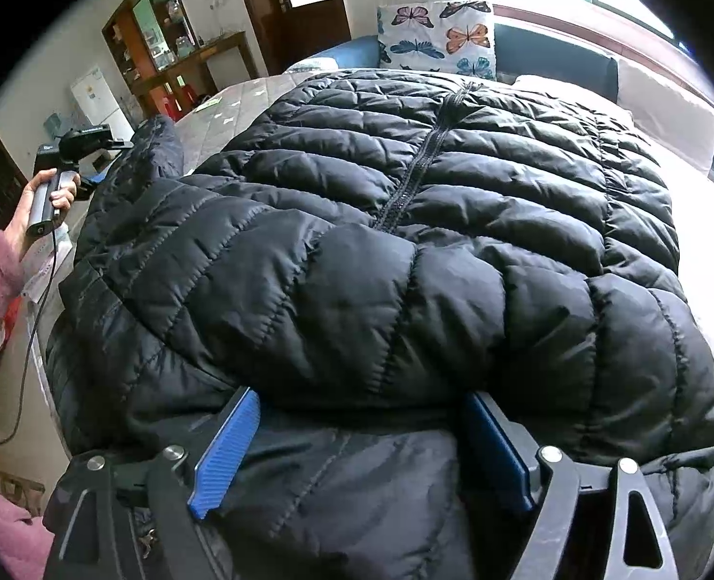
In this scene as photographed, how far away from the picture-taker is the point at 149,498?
44 mm

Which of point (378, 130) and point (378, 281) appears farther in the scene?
point (378, 130)

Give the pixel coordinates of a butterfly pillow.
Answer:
[437,34]

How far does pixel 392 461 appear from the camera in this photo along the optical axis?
0.301ft

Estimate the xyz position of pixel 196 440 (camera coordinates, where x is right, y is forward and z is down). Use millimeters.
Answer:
(-47, 71, 43)

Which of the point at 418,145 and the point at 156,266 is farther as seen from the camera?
the point at 418,145

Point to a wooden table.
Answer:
[203,63]

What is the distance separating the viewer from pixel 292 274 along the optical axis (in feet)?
0.376

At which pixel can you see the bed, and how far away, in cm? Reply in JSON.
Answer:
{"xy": [242, 102], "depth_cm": 47.2}

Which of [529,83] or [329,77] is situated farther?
[529,83]

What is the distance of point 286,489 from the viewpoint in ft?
0.266

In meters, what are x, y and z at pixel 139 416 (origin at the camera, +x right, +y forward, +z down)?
(-0.092, 0.094, 0.051)

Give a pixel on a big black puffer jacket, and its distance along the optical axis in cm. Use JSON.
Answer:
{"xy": [408, 215], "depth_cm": 17.6}

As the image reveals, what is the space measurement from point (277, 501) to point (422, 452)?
0.174 ft

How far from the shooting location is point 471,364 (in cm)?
9.9

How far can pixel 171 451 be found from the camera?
6.4 cm

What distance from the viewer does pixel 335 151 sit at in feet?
0.701

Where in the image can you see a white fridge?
(98, 93)

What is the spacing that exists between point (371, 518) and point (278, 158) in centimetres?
23.4

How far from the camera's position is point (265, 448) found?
9.5cm

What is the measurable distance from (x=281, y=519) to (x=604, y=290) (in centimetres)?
14.6

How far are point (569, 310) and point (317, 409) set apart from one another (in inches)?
4.08
